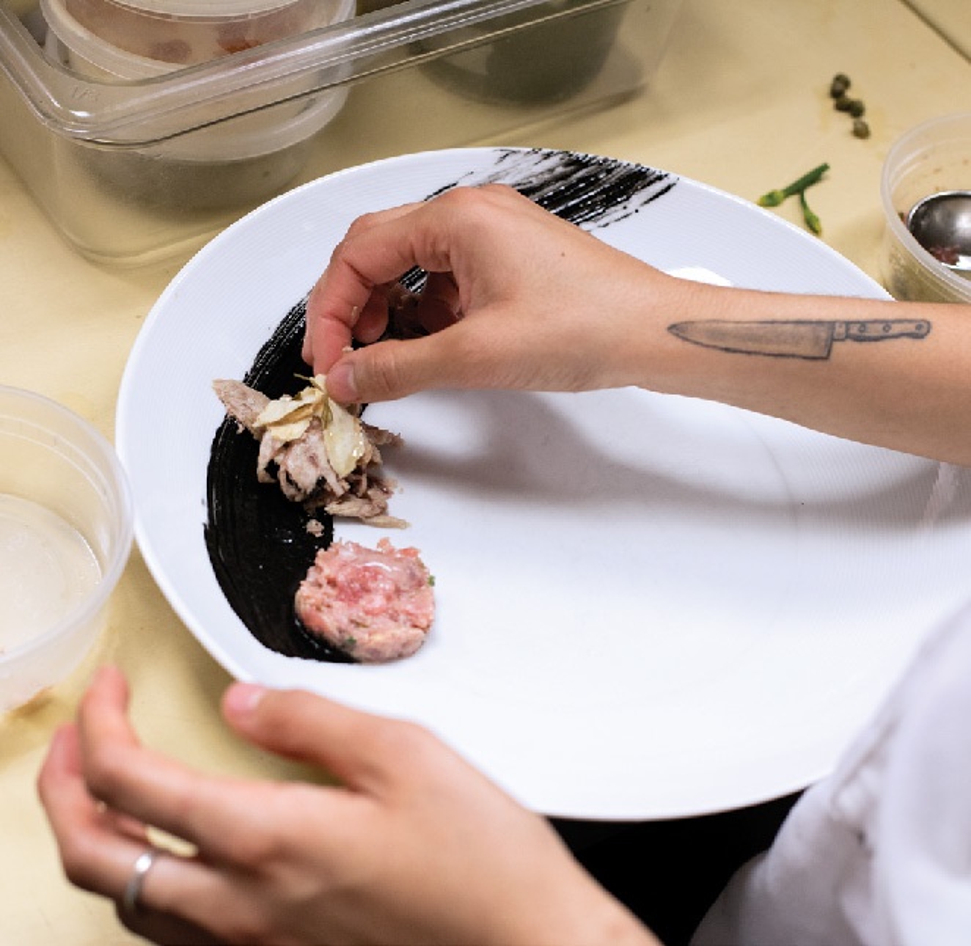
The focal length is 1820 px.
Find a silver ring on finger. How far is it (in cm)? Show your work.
Position in the image: (138, 882)
Edge pixels: (126, 915), (150, 848)
Apparent span = sqrt((150 - 126)^2 + (915 - 848)^2) = 71 px
Actual span: about 1.9 cm
Depth = focal length * actual span / apparent span = 1820 * 1.9 / 71 = 48.7 cm
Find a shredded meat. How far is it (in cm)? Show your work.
Position in the image: (314, 464)
Edge pixels: (213, 387), (405, 522)
Apparent span = sqrt((405 - 213)^2 + (522 - 387)^2) = 235 px
Actual span: about 8.6 cm
Depth = focal length * actual span / apparent span = 1820 * 8.6 / 235 = 66.6 cm
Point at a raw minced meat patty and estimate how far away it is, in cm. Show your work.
Position in the image: (367, 600)
Edge pixels: (301, 584), (433, 616)
Apparent span = sqrt((433 - 301)^2 + (616 - 584)^2) = 136 px
Actual span: about 4.7 cm
Depth = focal length * actual span / apparent span = 1820 * 4.7 / 136 = 62.9 cm
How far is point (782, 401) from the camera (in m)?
0.681
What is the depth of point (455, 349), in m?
0.649
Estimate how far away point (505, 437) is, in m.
0.709
